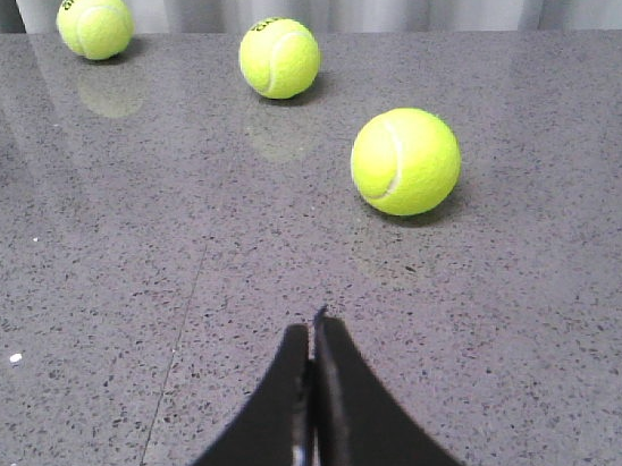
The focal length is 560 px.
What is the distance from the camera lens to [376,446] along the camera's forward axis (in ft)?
0.236

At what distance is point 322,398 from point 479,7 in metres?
0.603

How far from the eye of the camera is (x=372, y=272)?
0.323m

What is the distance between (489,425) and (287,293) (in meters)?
0.121

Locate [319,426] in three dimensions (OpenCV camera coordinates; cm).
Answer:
(0.1, 3.2, 9.4)

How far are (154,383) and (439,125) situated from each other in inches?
8.50

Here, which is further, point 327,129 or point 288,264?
point 327,129

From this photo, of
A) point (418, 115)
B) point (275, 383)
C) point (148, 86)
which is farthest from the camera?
point (148, 86)

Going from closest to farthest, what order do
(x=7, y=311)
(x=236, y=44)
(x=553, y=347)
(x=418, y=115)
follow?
1. (x=553, y=347)
2. (x=7, y=311)
3. (x=418, y=115)
4. (x=236, y=44)

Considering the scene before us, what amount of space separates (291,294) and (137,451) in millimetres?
110

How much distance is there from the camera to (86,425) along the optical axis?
0.836 ft

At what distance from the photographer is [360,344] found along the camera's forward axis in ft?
0.936

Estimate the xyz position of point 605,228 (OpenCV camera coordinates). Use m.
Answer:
(0.182, -0.003, 0.351)

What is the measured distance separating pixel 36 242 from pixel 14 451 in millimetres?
142

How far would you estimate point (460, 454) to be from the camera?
0.243m

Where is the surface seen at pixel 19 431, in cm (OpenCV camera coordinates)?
(-12.9, 8.8, 25.3)

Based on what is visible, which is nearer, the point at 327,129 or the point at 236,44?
the point at 327,129

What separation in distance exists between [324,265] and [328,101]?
0.673 feet

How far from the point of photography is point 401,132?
1.069 ft

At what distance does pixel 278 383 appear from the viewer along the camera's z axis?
0.290 ft

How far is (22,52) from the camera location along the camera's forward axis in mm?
572

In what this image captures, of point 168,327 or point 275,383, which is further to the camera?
point 168,327

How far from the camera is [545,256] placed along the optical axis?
33.2cm
